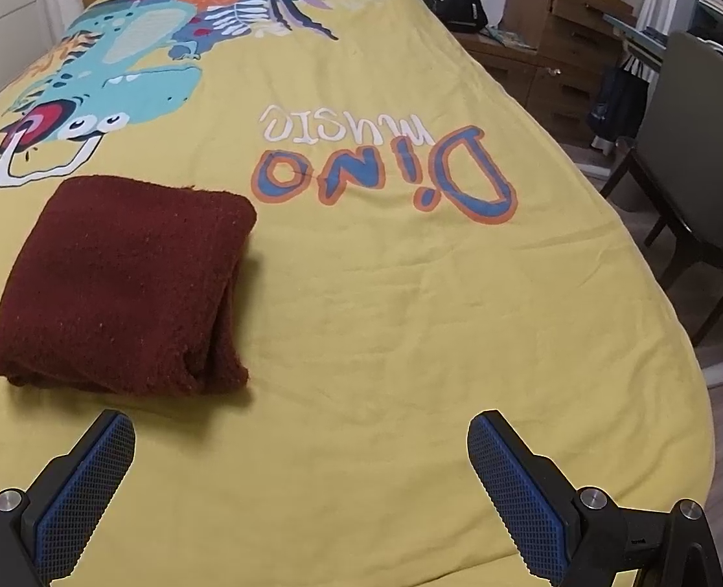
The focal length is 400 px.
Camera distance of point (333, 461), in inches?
Estimated at 11.6 in.
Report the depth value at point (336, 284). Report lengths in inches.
15.6 in, roughly.
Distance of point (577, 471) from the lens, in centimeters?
It's roughly 30.0 cm from the lens.
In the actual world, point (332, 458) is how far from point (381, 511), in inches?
Looks like 2.3 in.
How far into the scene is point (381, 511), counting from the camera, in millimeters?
It's 273 mm away.
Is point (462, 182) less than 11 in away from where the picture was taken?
No.
